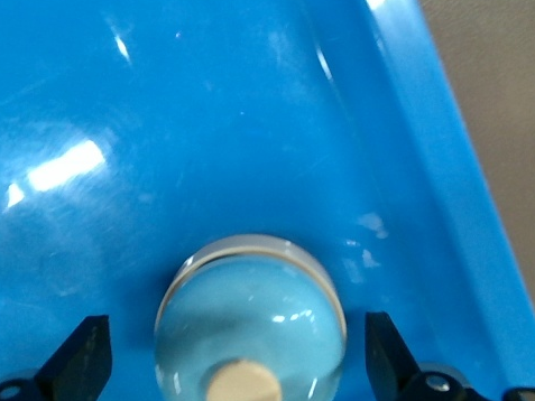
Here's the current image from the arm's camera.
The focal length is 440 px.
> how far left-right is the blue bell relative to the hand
5 millimeters to the right
